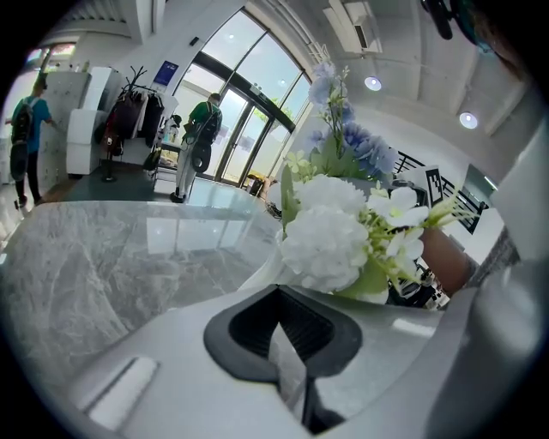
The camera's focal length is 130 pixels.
What is the distance between the camera and the surface at 249,151? Round it.
3.5m
From where the camera stands, is the surface at 231,165 or the surface at 235,124 closer?
the surface at 235,124
For this image, determine the depth of the surface at 216,291. Round it.
0.3m
Calculate the distance from the surface at 262,192 to the surface at 249,151. Round it.
1.3m
